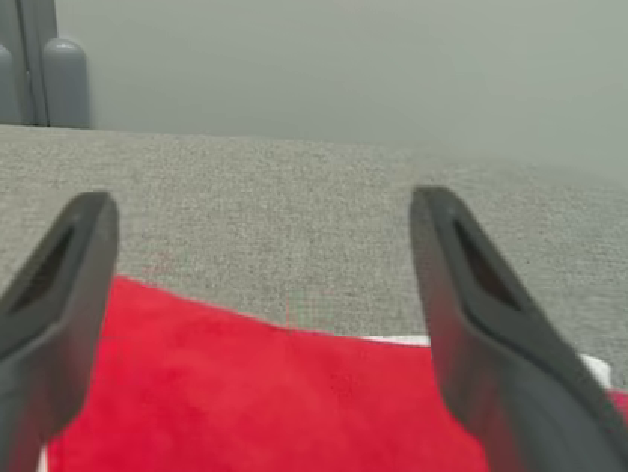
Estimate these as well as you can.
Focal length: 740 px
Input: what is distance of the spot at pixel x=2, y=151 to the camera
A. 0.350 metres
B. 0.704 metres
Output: A. 0.350 metres
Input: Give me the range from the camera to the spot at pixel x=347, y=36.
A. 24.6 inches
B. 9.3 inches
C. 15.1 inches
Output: A. 24.6 inches
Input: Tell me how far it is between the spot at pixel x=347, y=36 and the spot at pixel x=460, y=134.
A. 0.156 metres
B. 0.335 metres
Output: A. 0.156 metres
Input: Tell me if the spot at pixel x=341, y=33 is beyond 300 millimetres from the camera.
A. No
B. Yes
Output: B. Yes
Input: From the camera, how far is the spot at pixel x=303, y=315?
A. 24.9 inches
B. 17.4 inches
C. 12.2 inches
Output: C. 12.2 inches
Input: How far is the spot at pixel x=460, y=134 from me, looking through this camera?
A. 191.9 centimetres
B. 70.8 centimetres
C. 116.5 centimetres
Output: B. 70.8 centimetres
